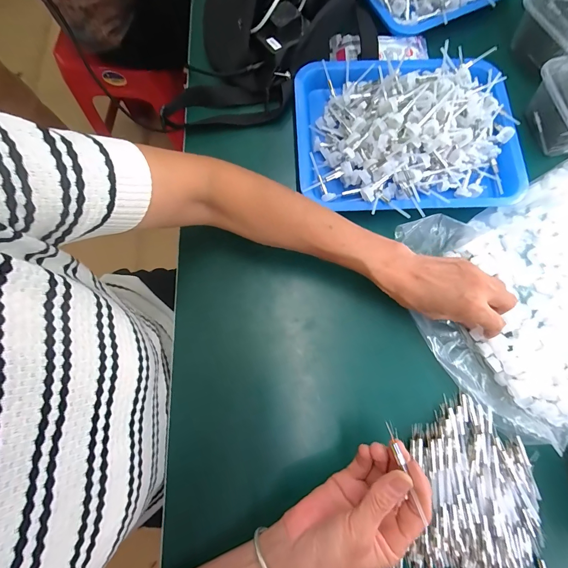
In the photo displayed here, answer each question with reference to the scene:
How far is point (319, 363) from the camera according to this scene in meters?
0.37

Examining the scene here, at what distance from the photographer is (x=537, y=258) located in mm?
396

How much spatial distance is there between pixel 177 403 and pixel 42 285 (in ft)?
0.71

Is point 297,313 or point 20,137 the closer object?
point 20,137

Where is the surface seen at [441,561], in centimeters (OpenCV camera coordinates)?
(15.3, 26.9, 30.6)

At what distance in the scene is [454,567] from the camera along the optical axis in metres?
0.31

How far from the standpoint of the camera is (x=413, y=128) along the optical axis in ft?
1.22

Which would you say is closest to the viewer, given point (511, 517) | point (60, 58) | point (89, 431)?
point (89, 431)

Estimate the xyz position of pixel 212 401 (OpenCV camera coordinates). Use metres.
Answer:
(-0.086, 0.141, 0.378)

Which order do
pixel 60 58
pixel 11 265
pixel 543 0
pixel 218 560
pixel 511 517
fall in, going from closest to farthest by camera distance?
pixel 11 265, pixel 218 560, pixel 511 517, pixel 543 0, pixel 60 58

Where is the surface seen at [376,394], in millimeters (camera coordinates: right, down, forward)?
(104, 125, 355)

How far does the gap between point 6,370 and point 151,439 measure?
6.18 inches

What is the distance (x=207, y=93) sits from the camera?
446 millimetres

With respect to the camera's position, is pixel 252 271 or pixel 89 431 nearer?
pixel 89 431

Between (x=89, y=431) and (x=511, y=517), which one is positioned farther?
(x=511, y=517)

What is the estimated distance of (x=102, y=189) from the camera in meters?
0.23

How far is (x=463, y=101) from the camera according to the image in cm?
37.6

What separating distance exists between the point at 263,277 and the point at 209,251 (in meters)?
0.07

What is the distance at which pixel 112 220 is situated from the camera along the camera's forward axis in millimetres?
251

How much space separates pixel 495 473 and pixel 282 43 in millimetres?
573

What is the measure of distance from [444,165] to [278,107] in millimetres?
237

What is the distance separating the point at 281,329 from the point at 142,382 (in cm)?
16.1

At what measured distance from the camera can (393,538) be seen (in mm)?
244
